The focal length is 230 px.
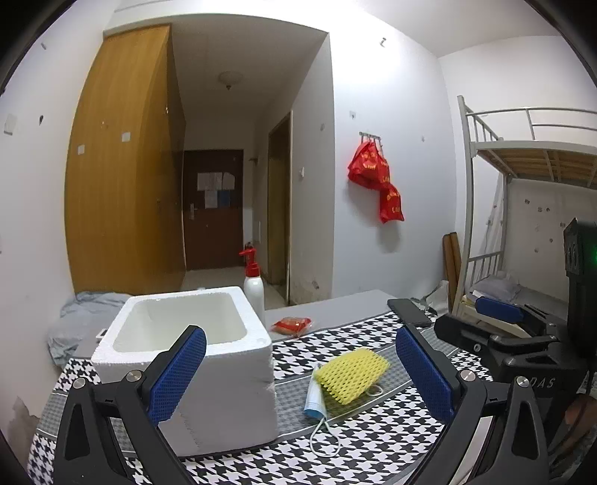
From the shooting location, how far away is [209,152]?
3346mm

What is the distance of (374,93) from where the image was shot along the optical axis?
4.598 feet

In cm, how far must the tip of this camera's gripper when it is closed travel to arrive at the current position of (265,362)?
9.1

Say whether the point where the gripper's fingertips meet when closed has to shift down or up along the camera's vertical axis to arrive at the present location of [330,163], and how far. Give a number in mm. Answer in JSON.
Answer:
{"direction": "up", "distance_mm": 693}

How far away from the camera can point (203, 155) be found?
331.7 centimetres

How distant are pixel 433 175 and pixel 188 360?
232.3cm

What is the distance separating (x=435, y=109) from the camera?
1.693 metres

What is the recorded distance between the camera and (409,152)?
1645 millimetres

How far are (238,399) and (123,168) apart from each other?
1456 millimetres

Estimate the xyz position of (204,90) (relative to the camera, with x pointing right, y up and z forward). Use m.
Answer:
(-1.207, 2.121, 2.116)

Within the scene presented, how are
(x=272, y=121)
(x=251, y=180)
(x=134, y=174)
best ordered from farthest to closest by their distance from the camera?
(x=251, y=180), (x=272, y=121), (x=134, y=174)

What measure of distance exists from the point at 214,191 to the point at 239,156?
0.730m

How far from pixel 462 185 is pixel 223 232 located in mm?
3576

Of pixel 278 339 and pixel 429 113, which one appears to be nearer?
pixel 278 339

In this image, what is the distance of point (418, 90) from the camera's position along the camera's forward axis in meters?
1.567

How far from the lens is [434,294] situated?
186.3 centimetres

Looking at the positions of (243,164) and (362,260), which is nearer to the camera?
(362,260)

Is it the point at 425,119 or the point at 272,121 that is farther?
the point at 272,121

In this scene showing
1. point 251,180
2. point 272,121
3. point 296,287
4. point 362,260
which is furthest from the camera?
point 251,180

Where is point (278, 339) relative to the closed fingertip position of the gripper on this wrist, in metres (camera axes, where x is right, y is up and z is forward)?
(-0.048, -0.138, 0.347)

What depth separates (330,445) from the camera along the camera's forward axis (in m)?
0.219

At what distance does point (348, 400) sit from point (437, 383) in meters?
0.238

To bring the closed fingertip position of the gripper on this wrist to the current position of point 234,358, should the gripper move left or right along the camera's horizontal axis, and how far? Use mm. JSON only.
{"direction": "left", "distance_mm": 56}

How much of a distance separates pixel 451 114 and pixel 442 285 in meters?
1.948

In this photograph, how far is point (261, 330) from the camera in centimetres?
21.6

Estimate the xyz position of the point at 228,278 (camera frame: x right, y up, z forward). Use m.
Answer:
(-1.072, -0.275, 3.326)

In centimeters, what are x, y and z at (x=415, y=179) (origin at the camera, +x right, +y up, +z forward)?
(99.7, 69.6, 172.2)
